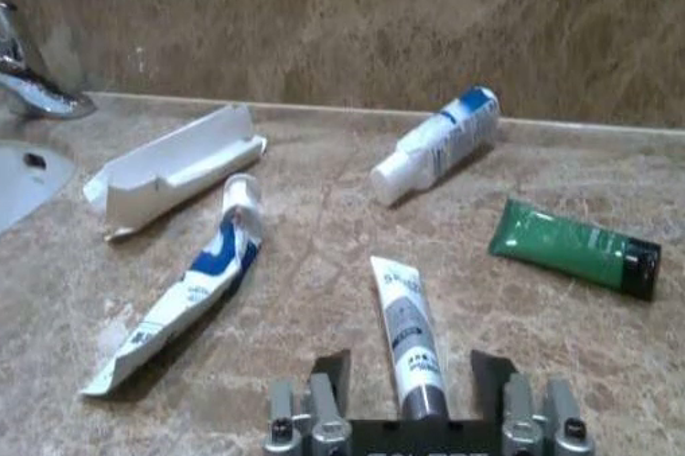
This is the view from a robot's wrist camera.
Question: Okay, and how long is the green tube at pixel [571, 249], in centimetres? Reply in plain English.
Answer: The length of the green tube at pixel [571, 249] is about 9.8 cm.

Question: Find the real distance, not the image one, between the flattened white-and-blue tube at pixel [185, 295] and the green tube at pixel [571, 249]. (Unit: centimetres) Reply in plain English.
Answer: The green tube at pixel [571, 249] lies at a distance from the flattened white-and-blue tube at pixel [185, 295] of about 24.3 cm.

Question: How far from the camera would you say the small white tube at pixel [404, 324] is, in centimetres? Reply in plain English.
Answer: The z-distance from the camera to the small white tube at pixel [404, 324] is 23.2 cm.

